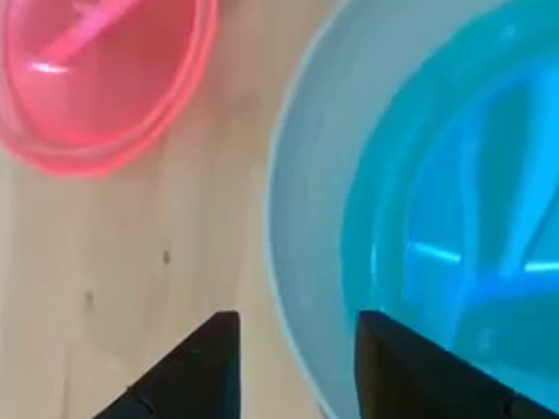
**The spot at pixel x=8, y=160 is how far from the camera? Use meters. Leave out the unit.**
0.344

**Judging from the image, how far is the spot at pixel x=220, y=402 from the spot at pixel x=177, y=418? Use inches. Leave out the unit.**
0.4

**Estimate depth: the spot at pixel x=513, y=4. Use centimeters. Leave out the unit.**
20.3

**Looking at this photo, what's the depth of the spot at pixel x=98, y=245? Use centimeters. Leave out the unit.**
31.7

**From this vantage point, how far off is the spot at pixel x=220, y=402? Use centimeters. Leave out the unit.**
7.6

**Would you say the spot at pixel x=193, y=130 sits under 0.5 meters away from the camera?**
Yes.

